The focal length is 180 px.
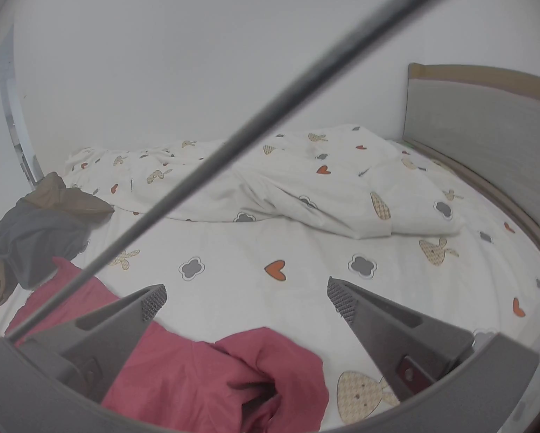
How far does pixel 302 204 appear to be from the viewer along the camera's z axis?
1.139 ft

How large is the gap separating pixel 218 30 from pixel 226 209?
0.798m

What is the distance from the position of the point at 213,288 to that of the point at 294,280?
122mm

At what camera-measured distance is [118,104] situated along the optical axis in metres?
0.665

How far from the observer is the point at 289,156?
20.62 inches

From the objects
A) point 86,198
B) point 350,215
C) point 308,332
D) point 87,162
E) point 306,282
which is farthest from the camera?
point 87,162

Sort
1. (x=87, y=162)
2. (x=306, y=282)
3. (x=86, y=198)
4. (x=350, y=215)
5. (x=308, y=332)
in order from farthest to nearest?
(x=87, y=162), (x=86, y=198), (x=350, y=215), (x=306, y=282), (x=308, y=332)

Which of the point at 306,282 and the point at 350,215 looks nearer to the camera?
the point at 306,282

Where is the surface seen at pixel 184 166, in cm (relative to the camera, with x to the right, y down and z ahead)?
(-24.1, -14.0, 46.7)

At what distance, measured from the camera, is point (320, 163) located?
1.588 ft

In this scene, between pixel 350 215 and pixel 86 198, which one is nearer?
pixel 350 215

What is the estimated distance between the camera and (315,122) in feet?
2.592

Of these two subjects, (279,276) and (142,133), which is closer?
(279,276)

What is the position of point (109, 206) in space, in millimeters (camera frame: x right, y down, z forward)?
(-492, -19, 430)

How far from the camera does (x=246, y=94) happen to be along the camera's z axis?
2.292 feet

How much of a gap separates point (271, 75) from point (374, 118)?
0.561 metres

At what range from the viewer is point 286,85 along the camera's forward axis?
0.679 meters

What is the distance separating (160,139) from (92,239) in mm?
666

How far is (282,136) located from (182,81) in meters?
0.543

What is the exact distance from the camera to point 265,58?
61.2cm

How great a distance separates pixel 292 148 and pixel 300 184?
0.907ft

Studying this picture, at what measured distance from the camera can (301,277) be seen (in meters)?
0.272

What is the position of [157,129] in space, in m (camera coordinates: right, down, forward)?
(-0.580, -0.442, 0.764)
